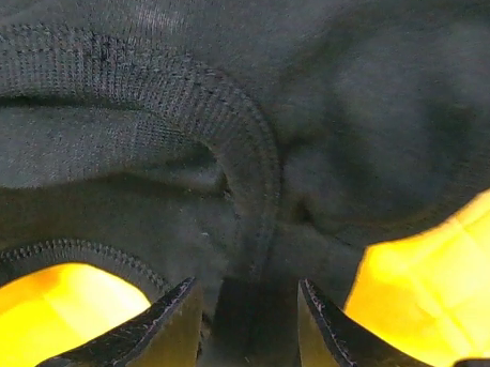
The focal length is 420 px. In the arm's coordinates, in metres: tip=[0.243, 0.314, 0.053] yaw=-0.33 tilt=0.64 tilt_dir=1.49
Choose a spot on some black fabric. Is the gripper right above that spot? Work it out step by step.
Black fabric: pixel (239, 136)
Where the gripper would land: (256, 277)
Error right in the picture ≈ 0.002 m
Error up in the picture ≈ 0.053 m
Picture right, in the arm's axes = (cos(yaw), sin(yaw)) = (cos(-0.33), sin(-0.33)) = (0.946, -0.324)
Picture up, in the arm's axes = (-sin(yaw), cos(yaw)) = (0.324, 0.946)
Move = error right × picture right + error up × picture up = 0.002 × (0.946, -0.324) + 0.053 × (0.324, 0.946) = (0.019, 0.049) m
Goal = tip + move = (0.243, 0.314) + (0.019, 0.049) = (0.262, 0.363) m
Length of the move = √(0.019² + 0.049²) = 0.053 m
Lined up (within 0.02 m)? 0.053 ≥ 0.02, so no
